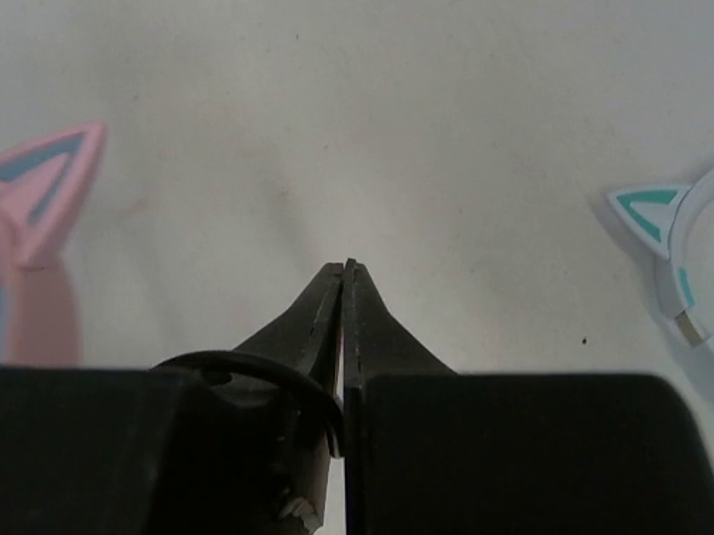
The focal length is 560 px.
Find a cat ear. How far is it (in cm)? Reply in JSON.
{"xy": [646, 210], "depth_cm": 33.4}
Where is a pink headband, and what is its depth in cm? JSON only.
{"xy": [22, 196], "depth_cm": 17.2}
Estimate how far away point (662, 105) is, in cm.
37.9
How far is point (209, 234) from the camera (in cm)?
38.6
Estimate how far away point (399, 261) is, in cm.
36.8
